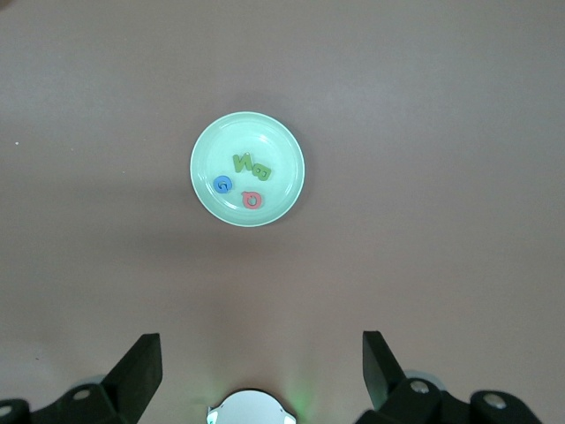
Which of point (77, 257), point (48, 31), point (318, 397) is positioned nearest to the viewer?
point (48, 31)

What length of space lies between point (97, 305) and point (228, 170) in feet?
1.266

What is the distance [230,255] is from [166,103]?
0.296 metres

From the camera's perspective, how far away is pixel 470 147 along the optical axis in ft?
1.947

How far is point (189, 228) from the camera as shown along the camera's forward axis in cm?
64.1

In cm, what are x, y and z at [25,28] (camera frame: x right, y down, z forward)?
(-43.8, -31.2, 57.4)

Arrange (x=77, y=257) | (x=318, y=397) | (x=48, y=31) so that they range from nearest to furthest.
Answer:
(x=48, y=31) < (x=77, y=257) < (x=318, y=397)

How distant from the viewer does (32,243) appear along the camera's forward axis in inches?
25.85

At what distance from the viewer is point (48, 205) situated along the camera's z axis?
0.639m

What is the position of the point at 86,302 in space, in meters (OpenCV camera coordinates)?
(-0.397, 0.179, 0.680)

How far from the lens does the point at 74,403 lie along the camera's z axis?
3.91 inches

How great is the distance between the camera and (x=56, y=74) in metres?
0.588

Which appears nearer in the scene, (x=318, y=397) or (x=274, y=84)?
(x=274, y=84)

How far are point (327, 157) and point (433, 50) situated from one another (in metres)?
0.246

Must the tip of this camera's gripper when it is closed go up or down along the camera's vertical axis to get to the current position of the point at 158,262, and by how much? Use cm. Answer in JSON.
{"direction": "down", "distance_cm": 3.6}

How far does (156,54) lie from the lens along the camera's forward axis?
1.891ft

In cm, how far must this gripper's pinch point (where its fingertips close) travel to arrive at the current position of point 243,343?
56.8

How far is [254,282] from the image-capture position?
660 millimetres

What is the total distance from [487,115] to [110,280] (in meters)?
0.758

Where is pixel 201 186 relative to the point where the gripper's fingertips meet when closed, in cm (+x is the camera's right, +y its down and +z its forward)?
(-13.6, -10.7, 44.1)

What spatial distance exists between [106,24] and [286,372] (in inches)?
28.55

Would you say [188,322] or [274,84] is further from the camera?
[188,322]

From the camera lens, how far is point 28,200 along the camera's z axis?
638 mm

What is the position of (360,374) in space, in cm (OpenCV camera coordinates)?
(15.6, 33.2, 69.7)

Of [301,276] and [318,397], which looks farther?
[318,397]

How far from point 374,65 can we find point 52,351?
843 mm

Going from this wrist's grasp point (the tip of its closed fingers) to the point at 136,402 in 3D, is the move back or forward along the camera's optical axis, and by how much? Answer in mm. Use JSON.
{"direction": "back", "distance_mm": 40}
